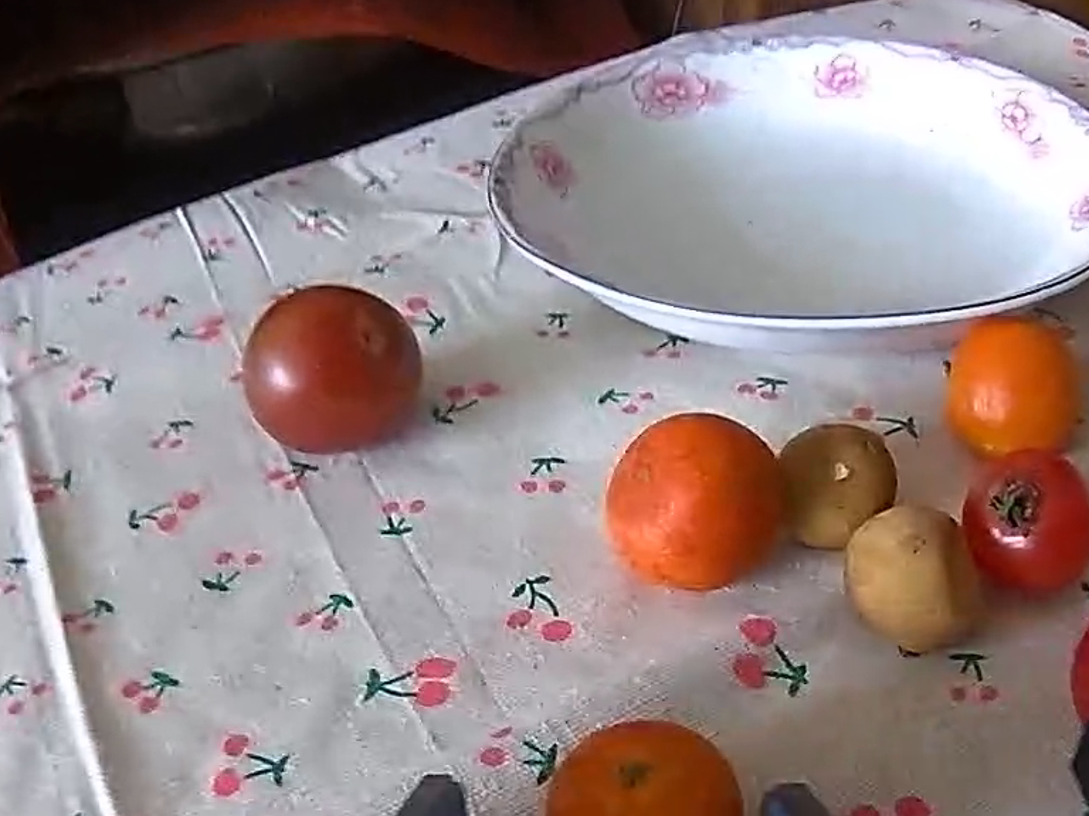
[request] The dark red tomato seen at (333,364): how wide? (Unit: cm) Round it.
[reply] Around 4 centimetres
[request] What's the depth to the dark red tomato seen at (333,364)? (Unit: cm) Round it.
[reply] Around 22 centimetres
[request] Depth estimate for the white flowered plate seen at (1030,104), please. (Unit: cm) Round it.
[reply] Around 29 centimetres
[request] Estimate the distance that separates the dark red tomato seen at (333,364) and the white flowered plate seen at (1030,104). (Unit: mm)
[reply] Around 227 millimetres
